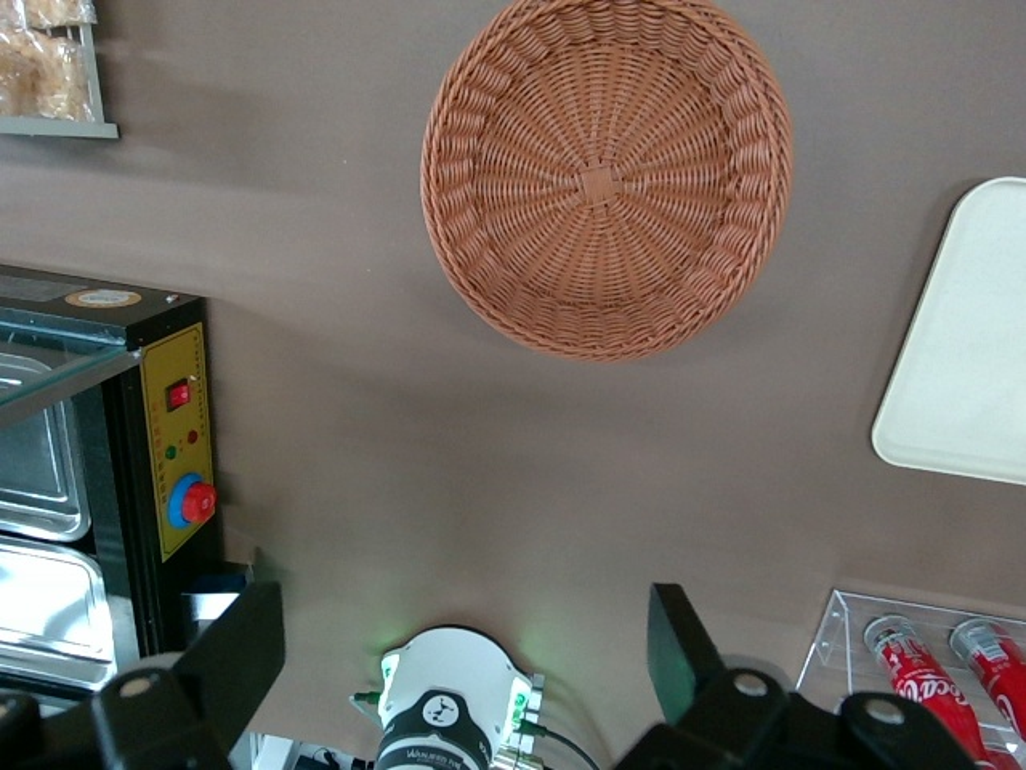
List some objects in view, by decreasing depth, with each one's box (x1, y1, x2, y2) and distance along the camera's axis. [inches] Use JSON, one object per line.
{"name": "white plastic tray", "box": [797, 590, 1026, 764], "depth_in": 27.4}
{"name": "silver metal tray", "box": [0, 536, 115, 690], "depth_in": 26.9}
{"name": "silver metal tray", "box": [0, 351, 90, 541], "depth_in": 24.2}
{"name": "red Coca-Cola bottle", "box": [864, 616, 994, 768], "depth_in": 23.3}
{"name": "black toaster oven", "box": [0, 266, 223, 701], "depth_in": 22.6}
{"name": "white plastic tray", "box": [872, 178, 1026, 484], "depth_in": 22.5}
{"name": "gray rack", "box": [0, 24, 120, 140], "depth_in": 21.8}
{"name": "bread package", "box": [0, 30, 93, 120], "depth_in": 21.0}
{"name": "round wicker basket", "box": [422, 0, 792, 361], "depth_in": 20.9}

